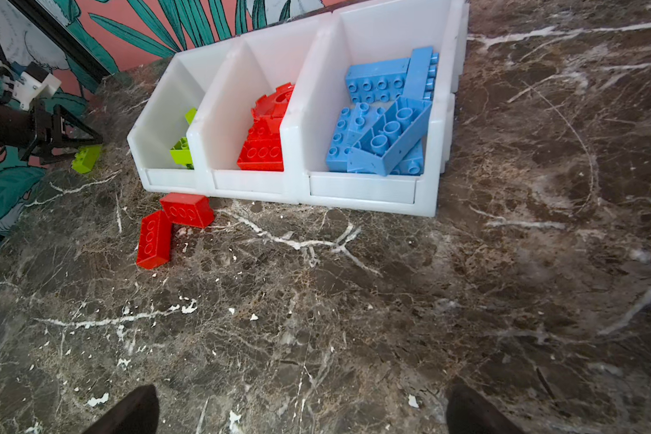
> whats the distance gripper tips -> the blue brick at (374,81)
29.7 centimetres.
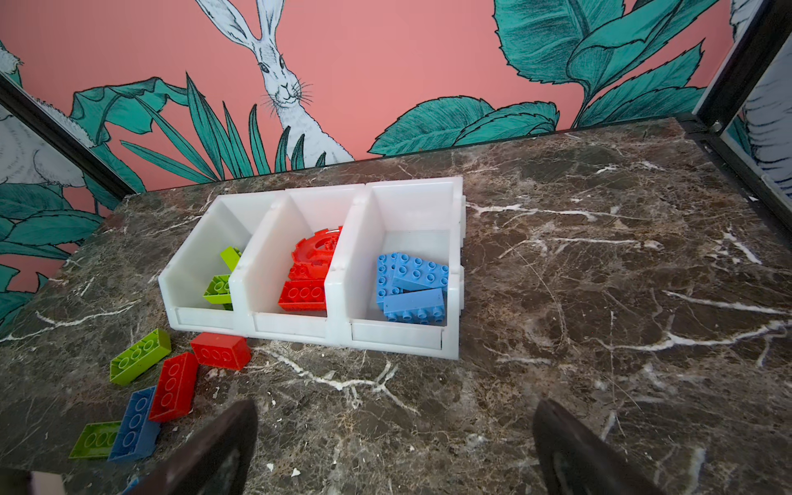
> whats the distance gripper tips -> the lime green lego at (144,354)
42.2 centimetres.
